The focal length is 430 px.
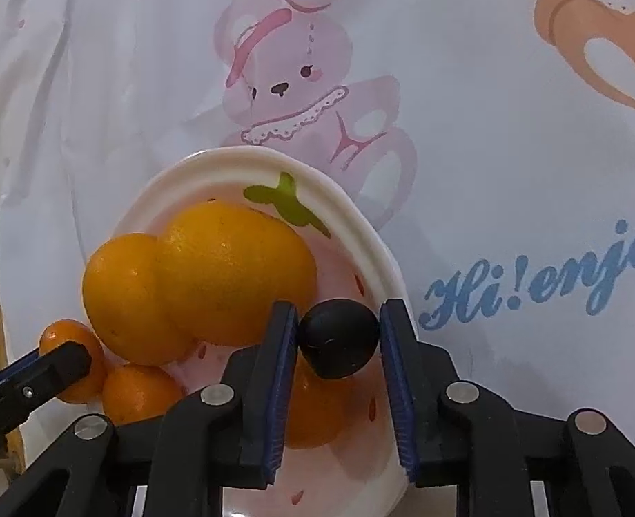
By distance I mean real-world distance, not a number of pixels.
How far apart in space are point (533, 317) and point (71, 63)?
38.8 centimetres

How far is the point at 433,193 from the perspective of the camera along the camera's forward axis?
0.146 metres

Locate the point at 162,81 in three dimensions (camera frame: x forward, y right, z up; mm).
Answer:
(230, -95, 104)

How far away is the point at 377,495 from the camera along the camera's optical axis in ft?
0.427

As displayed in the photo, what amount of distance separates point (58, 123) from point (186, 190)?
19.5 centimetres

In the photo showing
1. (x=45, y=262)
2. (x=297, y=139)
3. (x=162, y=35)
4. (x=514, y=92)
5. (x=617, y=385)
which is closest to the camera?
(x=617, y=385)

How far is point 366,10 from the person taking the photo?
6.54 inches

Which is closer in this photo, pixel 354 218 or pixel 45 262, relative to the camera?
pixel 354 218

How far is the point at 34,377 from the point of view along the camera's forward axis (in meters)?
0.155

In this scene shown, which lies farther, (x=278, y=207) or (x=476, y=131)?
(x=278, y=207)

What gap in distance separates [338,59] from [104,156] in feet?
0.570

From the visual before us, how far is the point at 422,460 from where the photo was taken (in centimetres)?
6.7

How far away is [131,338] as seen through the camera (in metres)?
0.174

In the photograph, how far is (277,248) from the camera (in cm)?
14.7

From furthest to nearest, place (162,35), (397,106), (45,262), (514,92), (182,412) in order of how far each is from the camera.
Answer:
1. (45,262)
2. (162,35)
3. (397,106)
4. (514,92)
5. (182,412)

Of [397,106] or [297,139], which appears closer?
[397,106]

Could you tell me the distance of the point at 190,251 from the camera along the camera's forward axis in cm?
14.2

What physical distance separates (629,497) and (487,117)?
124 millimetres

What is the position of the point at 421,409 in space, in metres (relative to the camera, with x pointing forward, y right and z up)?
(0.077, 0.019, -0.029)

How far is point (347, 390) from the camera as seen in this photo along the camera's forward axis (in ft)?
0.501

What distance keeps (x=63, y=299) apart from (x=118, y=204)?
0.280 feet

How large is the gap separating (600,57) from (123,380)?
0.790ft

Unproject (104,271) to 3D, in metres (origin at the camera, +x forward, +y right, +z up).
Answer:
(0.173, -0.095, -0.008)
